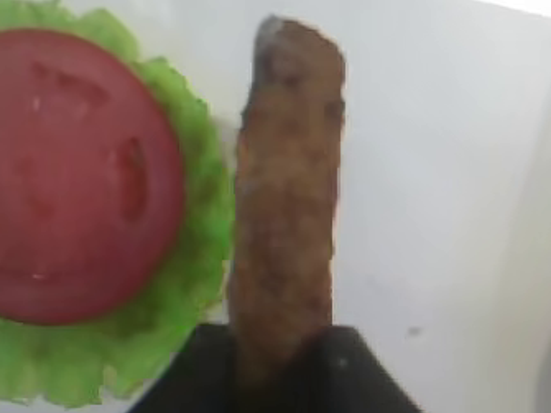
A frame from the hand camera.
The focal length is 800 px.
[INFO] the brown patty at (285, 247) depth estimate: 112mm
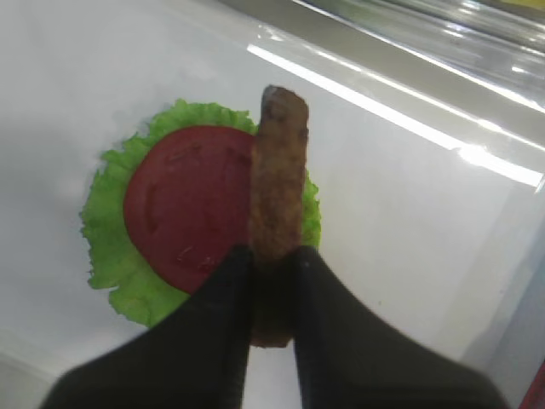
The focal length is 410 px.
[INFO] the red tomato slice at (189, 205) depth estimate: 203mm
